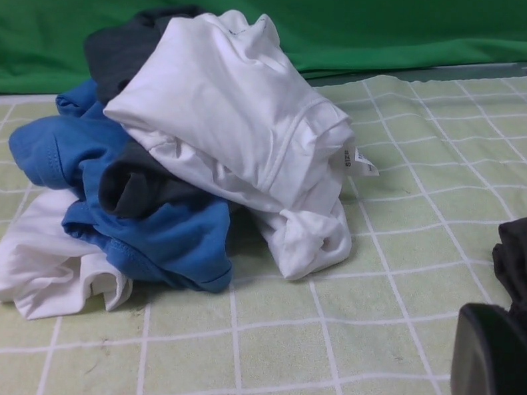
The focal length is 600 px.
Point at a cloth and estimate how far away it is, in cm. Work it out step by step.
Position in the image: (52, 270)
Edges: (1, 301), (89, 243)
Apparent size = sqrt((89 - 1)**2 + (301 - 243)**2) = 105 px
True size ~ 5.6 cm
Distance = focal length * true size / apparent size = 600 * 5.6 / 105 = 32.0 cm
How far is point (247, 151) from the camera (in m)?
0.35
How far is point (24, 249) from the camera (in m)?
0.33
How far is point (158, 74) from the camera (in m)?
0.35
